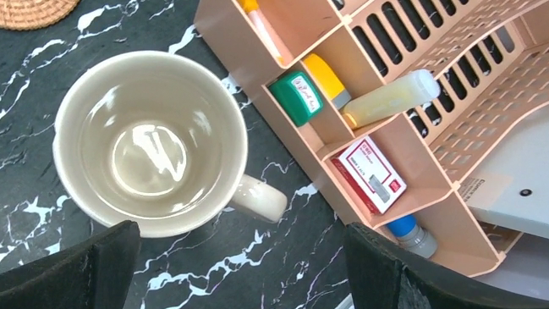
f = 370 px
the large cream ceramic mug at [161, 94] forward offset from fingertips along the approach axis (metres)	0.097
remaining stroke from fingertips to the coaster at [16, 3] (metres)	0.204
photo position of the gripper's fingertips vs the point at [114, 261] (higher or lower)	higher
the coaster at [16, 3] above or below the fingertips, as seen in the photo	above
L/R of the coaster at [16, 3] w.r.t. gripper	left
